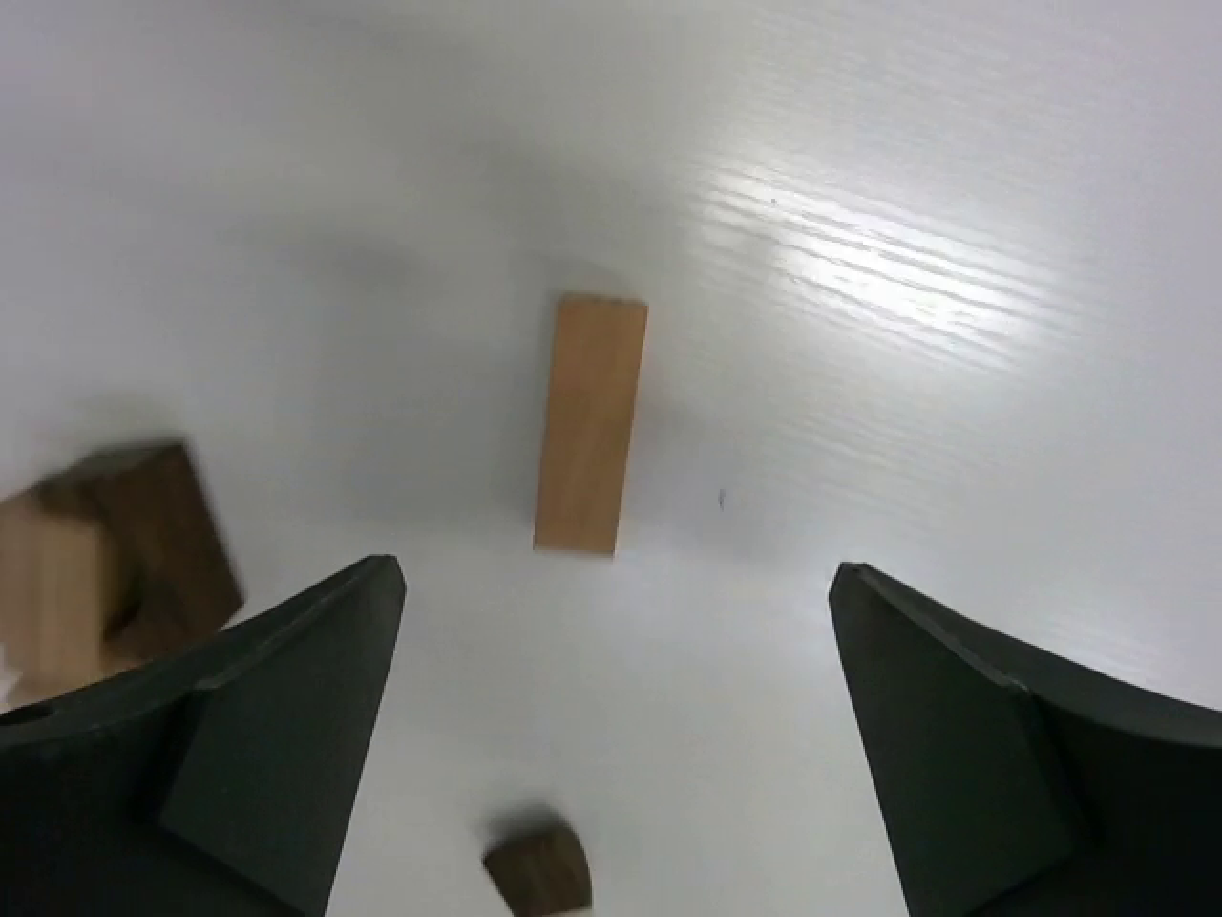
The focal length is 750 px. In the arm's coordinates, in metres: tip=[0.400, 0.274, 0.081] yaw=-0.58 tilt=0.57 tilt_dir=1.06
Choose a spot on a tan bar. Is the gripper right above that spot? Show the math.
Tan bar: pixel (594, 423)
Going straight down, the gripper lands at: (624, 471)
Error right in the picture: about -0.008 m
Error up in the picture: about 0.014 m
Picture right, in the arm's axes = (cos(yaw), sin(yaw)) = (cos(-0.58), sin(-0.58)) = (0.836, -0.548)
Picture up, in the arm's axes = (-sin(yaw), cos(yaw)) = (0.548, 0.836)
Move = error right * picture right + error up * picture up = -0.008 * (0.836, -0.548) + 0.014 * (0.548, 0.836) = (0.001, 0.016) m
Target = tip + move = (0.400, 0.274) + (0.001, 0.016) = (0.401, 0.290) m
Distance to move = sqrt(0.001^2 + 0.016^2) = 0.016 m
Lined up (within 0.02 m)? 0.016 < 0.02, so yes
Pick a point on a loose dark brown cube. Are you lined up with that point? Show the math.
Loose dark brown cube: pixel (537, 870)
Going straight down, the gripper lands at: (624, 471)
Error right in the picture: about -0.033 m
Error up in the picture: about -0.153 m
Picture right, in the arm's axes = (cos(yaw), sin(yaw)) = (cos(-0.58), sin(-0.58)) = (0.836, -0.548)
Picture up, in the arm's axes = (-sin(yaw), cos(yaw)) = (0.548, 0.836)
Move = error right * picture right + error up * picture up = -0.033 * (0.836, -0.548) + (-0.153) * (0.548, 0.836) = (-0.111, -0.110) m
Target = tip + move = (0.400, 0.274) + (-0.111, -0.110) = (0.289, 0.164) m
Distance to move = sqrt((-0.111)^2 + (-0.110)^2) = 0.156 m
Lined up (within 0.02 m)? 0.156 >= 0.02, so no
